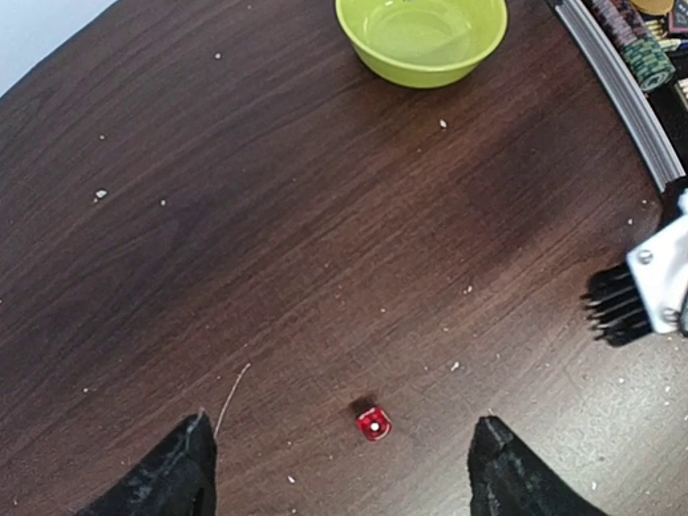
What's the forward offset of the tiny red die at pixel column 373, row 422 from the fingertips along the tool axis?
10.5 centimeters
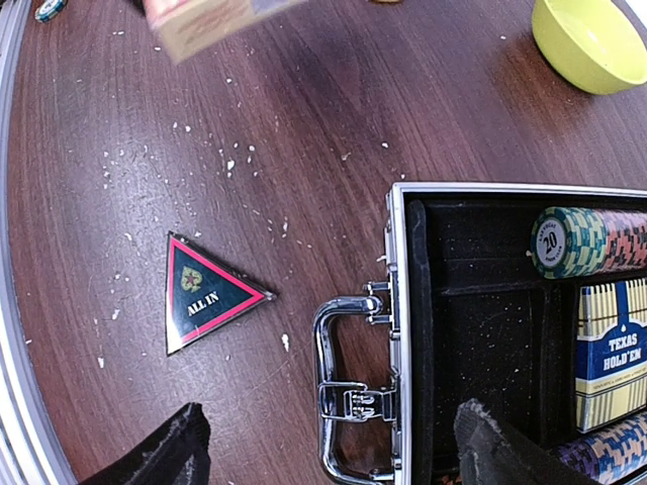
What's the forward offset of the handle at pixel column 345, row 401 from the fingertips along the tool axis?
4.4 centimeters
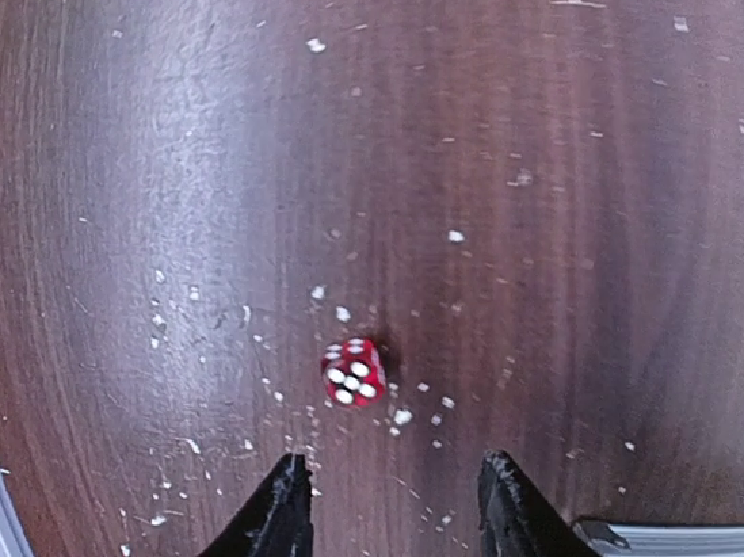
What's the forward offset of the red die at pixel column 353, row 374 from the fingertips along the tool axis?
3.7 centimeters
